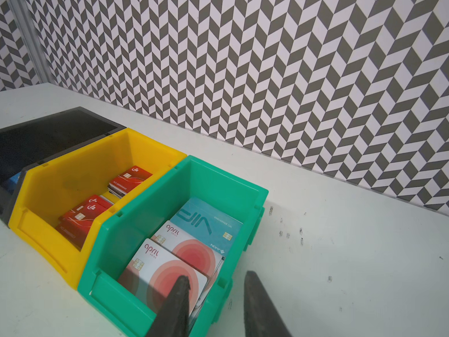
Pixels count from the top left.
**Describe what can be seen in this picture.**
A row of plastic bins, including a yellow one and a green one with small boxes inside, sits on a pale table in front of a patterned backdrop, with dark gripper fingers at the bottom edge.

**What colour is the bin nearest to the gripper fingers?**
The bin nearest to the gripper fingers is green.

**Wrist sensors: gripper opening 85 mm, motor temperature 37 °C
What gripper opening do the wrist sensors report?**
The gripper opening is reported as 85 mm.

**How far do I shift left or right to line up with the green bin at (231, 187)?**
About 4.1 centimetres right, I think.

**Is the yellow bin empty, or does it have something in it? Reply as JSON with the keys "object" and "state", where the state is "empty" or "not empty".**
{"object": "yellow bin", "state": "not empty"}

